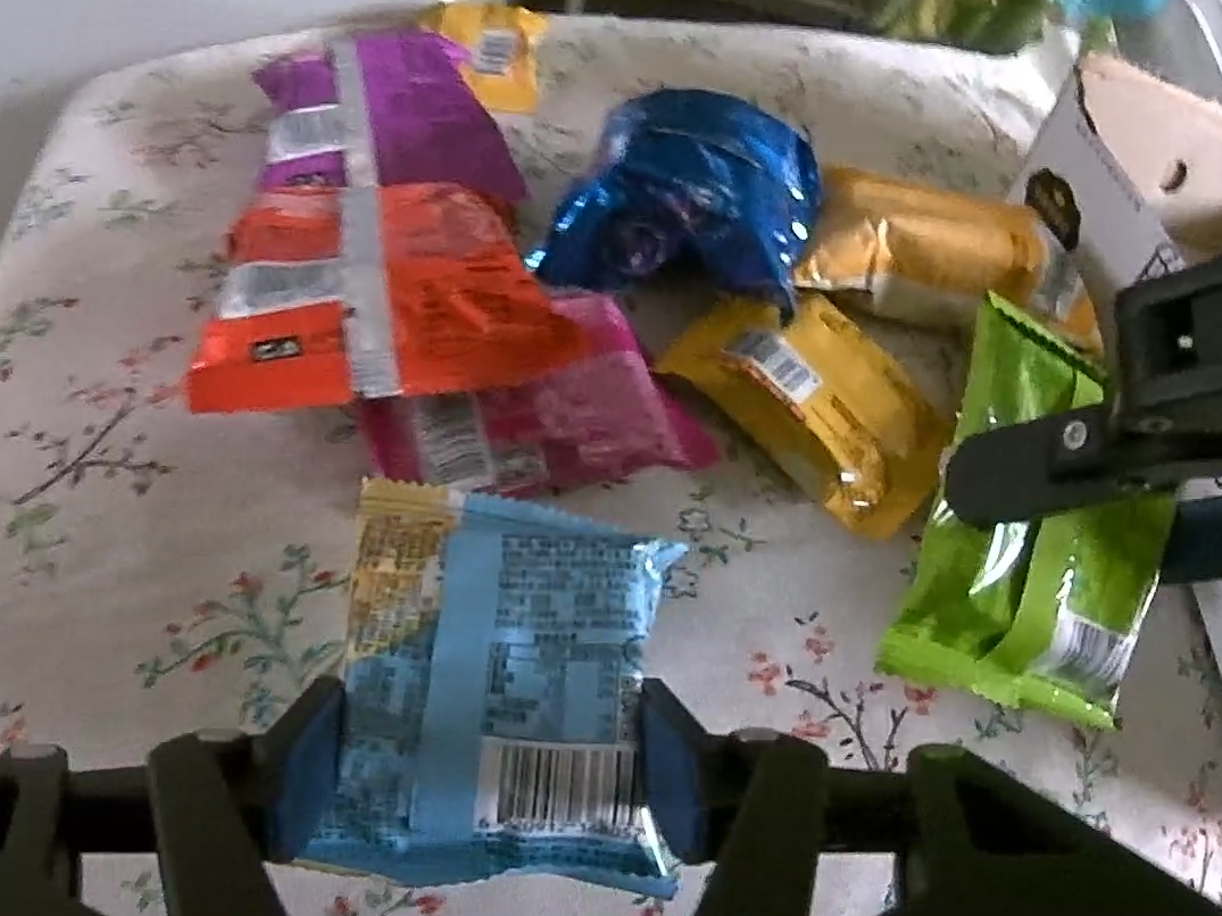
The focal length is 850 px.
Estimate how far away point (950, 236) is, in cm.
23.4
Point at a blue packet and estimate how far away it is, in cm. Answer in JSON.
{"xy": [706, 176], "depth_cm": 22.0}
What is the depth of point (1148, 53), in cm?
37.9
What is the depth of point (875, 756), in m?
0.19
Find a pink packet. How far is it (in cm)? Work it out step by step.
Location: (599, 417)
Edge pixels: (360, 422), (652, 377)
Apparent span = sqrt((652 - 360)^2 + (422 - 377)^2) = 295 px
Physical span: about 7.7 cm
Depth = focal length * physical span / apparent span = 850 * 7.7 / 295 = 22.2 cm
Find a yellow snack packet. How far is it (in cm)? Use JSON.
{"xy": [820, 397], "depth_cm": 21.8}
